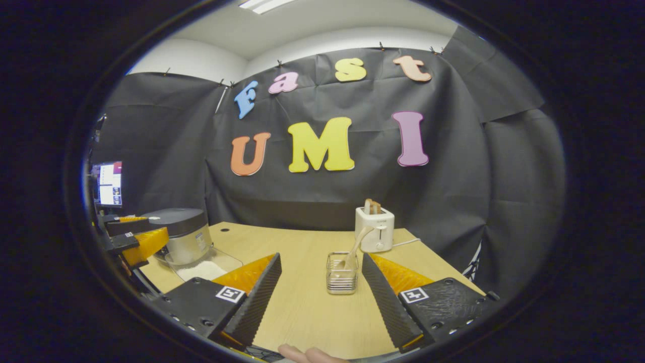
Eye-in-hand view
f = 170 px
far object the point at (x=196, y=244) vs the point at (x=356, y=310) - The point at (x=196, y=244).
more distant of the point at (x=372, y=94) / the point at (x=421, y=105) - The point at (x=372, y=94).
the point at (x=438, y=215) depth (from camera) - 0.668 meters.
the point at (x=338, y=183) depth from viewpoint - 0.790 meters.
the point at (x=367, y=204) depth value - 0.672 meters.
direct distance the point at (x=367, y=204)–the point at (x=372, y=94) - 0.664 meters.
